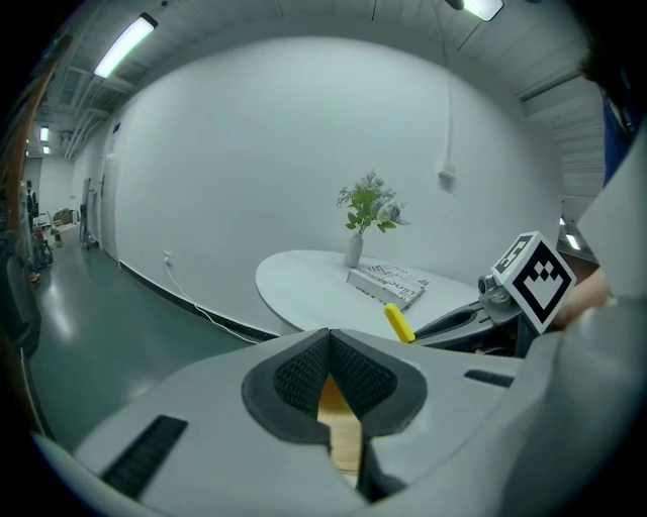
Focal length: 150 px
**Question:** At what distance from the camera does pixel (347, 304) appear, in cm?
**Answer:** It's about 31.3 cm away.

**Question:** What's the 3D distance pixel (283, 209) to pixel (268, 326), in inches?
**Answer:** Estimated: 30.5 in.

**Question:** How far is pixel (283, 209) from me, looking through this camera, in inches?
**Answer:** About 31.5 in.

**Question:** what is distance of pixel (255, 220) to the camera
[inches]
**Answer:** Close to 32.1 in.

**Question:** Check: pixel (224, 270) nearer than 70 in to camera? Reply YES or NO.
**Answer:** YES

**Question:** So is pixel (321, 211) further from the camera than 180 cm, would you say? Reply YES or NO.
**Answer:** NO

